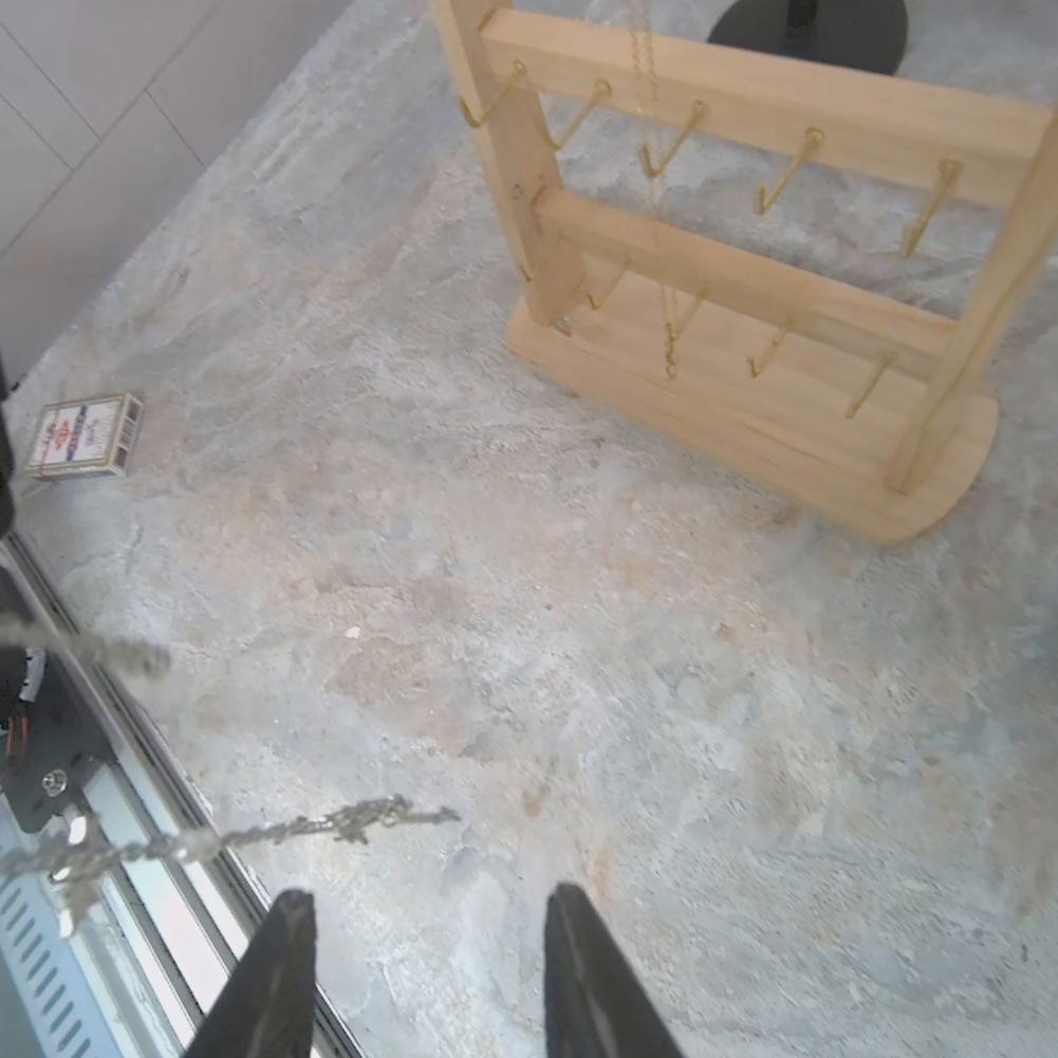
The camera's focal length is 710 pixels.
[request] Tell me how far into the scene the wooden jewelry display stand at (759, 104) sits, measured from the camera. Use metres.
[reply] 0.234
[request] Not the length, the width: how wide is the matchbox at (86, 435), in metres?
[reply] 0.063
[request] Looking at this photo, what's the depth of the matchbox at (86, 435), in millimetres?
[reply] 557
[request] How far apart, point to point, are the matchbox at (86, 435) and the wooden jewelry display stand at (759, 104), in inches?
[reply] 19.7
